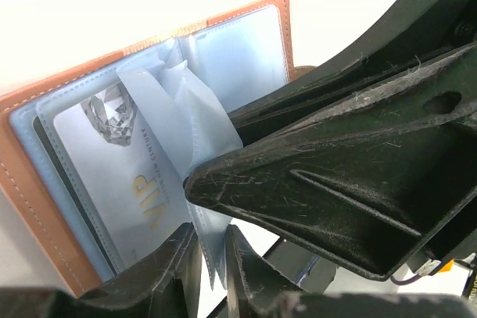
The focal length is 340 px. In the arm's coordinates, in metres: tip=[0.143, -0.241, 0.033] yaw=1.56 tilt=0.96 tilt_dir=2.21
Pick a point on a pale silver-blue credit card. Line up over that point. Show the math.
Pale silver-blue credit card: at (121, 176)
Spot straight below the gripper: (212, 228)
Error right in the picture: about -0.026 m
Error up in the picture: about 0.026 m
Picture right, in the arm's axes = (cos(yaw), sin(yaw)) = (cos(1.56), sin(1.56)) = (0.011, 1.000)
Picture up, in the arm's axes = (-sin(yaw), cos(yaw)) = (-1.000, 0.011)
Move = error right * picture right + error up * picture up = -0.026 * (0.011, 1.000) + 0.026 * (-1.000, 0.011) = (-0.026, -0.026) m
Goal = tip + move = (0.143, -0.241) + (-0.026, -0.026) = (0.117, -0.267) m
Distance to move = sqrt((-0.026)^2 + (-0.026)^2) = 0.037 m
Lined up before the move (within 0.02 m)? 0.037 >= 0.02, so no
